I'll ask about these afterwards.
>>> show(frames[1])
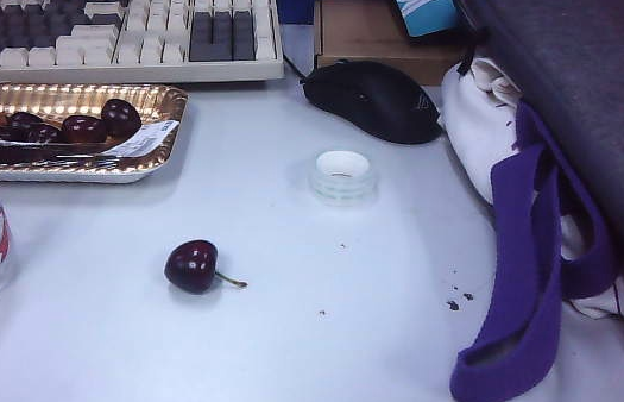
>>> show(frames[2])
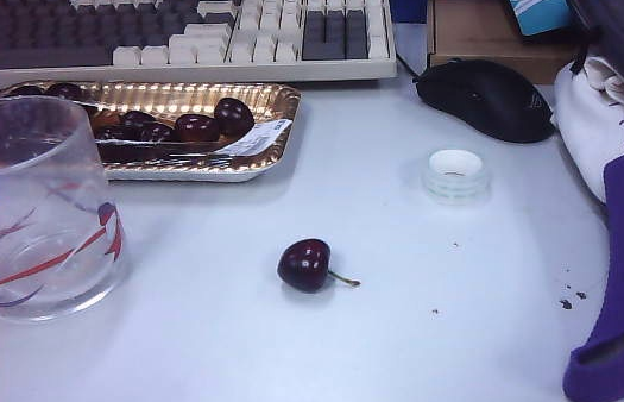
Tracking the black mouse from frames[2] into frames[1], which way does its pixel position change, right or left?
left

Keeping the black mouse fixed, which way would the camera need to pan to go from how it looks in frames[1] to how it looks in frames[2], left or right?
left

